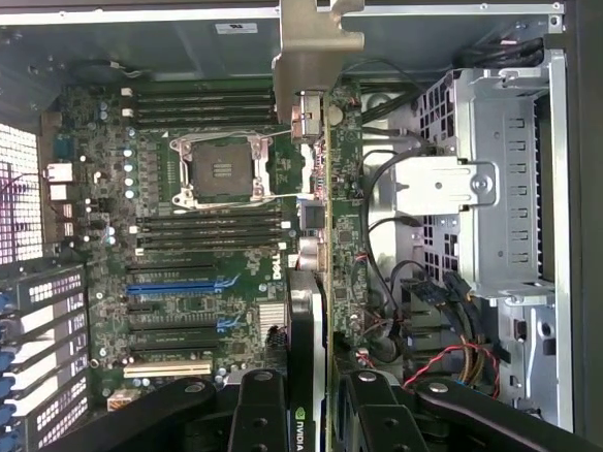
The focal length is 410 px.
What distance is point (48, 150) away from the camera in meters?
0.375

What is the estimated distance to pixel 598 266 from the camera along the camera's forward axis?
0.925 ft

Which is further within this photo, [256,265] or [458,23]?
[256,265]

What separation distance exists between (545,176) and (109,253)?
409mm

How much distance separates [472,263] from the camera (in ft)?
1.140

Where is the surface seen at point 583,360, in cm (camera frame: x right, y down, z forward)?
(19.5, 9.3, 28.4)

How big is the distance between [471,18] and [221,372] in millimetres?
374

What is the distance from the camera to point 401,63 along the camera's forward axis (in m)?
0.384

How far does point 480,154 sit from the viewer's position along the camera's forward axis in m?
0.343

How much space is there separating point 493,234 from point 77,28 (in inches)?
13.80

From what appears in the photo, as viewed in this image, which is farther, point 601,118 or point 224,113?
point 224,113

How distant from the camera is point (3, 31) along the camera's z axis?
10.12 inches

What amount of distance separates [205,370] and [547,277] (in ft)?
1.057

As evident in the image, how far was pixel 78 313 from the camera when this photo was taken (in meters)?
0.389

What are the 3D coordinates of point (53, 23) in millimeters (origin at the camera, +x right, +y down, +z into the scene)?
(-160, -130, 253)

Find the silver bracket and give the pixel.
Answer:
[310,43]

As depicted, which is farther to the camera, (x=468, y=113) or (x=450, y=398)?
(x=468, y=113)

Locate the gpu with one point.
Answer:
(321, 251)

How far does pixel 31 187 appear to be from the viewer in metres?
0.350
